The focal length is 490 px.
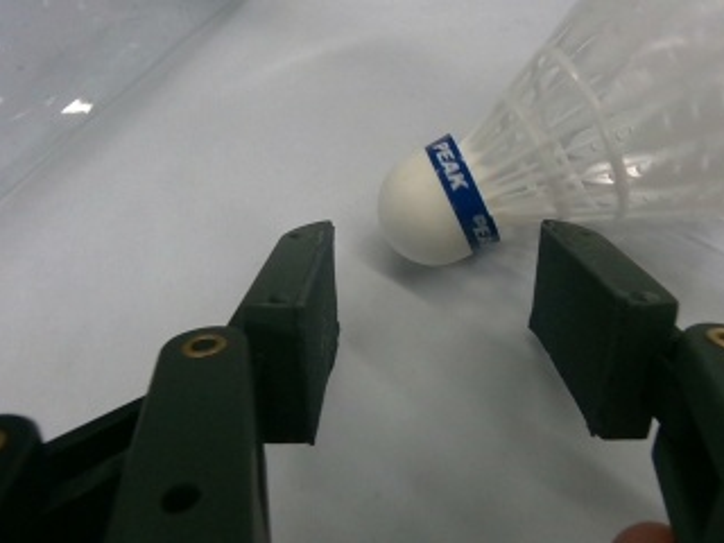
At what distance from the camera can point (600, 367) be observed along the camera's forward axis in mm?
71

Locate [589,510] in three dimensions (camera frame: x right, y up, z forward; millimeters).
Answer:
(44, -46, 92)

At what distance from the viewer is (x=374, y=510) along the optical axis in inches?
3.85

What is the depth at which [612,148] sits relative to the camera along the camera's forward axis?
88mm

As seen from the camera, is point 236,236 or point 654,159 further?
point 236,236

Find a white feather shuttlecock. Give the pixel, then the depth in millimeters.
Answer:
(602, 136), 88 millimeters

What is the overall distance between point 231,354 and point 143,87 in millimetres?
123

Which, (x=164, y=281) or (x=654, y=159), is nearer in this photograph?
(x=654, y=159)

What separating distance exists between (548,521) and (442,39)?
13.3 cm

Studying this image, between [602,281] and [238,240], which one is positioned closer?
[602,281]

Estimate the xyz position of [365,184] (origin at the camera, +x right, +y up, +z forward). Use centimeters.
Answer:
(0.1, 2.3, 13.1)

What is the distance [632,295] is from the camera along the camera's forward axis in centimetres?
6.7

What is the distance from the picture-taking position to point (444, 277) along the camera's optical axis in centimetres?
11.6

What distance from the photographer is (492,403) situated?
0.103 m

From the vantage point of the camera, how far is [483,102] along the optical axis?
0.137 meters

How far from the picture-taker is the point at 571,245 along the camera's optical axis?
0.082 m

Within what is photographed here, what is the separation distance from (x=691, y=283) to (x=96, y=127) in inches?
6.58

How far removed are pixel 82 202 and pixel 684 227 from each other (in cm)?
15.6
